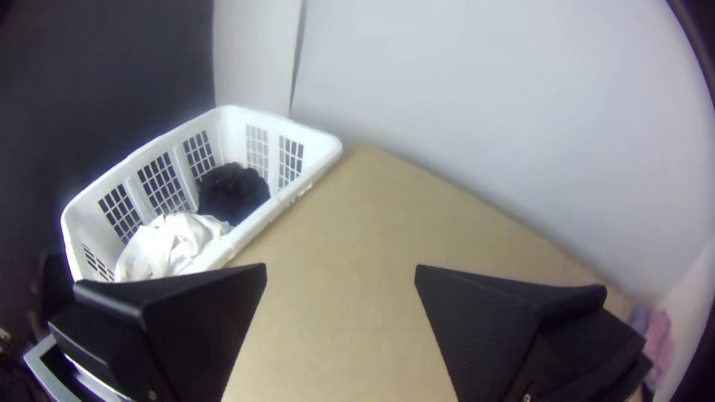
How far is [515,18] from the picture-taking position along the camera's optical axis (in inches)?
14.84

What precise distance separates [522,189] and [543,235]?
18.0 centimetres

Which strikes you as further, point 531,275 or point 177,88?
point 177,88

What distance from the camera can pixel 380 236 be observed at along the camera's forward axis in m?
0.394

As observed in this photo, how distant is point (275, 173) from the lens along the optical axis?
2.201 feet

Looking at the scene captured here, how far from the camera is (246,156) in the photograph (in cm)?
69.5

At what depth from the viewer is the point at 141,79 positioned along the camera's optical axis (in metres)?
0.747

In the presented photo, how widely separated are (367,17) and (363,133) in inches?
14.91

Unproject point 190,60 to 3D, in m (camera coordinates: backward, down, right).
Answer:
(-0.917, -0.684, -0.703)

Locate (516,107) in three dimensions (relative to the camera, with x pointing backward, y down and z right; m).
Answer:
(-0.502, -0.249, 0.447)

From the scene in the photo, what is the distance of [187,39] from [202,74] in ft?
0.715

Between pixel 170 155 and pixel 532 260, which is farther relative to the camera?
pixel 170 155

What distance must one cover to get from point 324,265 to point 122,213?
1.697 ft

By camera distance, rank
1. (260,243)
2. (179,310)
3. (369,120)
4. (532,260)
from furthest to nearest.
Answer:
(369,120) → (532,260) → (260,243) → (179,310)

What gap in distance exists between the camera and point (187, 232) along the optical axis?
1.358 ft

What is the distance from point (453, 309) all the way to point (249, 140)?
0.678 metres

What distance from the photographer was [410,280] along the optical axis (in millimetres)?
345

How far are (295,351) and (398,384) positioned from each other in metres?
0.126

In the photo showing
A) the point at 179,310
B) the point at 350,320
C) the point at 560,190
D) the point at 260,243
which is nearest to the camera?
the point at 179,310

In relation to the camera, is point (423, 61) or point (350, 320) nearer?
point (350, 320)

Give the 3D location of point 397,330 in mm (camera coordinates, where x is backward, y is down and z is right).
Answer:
(-289, 156, 72)

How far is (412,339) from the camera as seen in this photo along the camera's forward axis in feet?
0.925

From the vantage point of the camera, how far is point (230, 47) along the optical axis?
920mm
